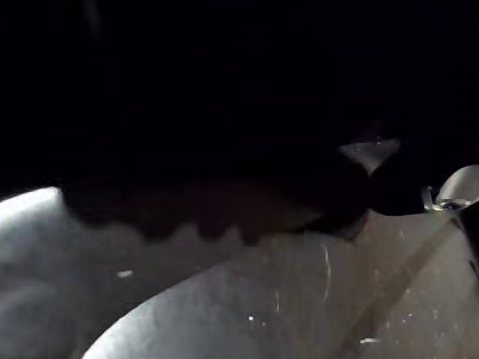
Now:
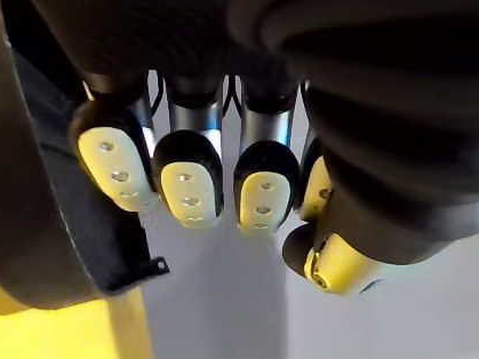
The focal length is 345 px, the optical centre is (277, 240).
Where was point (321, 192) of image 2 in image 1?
moved
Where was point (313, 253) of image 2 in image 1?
on the gripper
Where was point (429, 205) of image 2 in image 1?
on the gripper
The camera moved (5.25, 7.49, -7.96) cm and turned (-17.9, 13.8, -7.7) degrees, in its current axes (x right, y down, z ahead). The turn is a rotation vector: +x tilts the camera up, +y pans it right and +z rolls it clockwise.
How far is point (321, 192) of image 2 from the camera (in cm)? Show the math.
Match in image 1: it moved, so can't triangulate
Estimated depth ~ 9.9 cm
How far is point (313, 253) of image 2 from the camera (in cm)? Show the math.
Match in image 1: it moves with the camera, so can't triangulate
Estimated depth ~ 10.6 cm
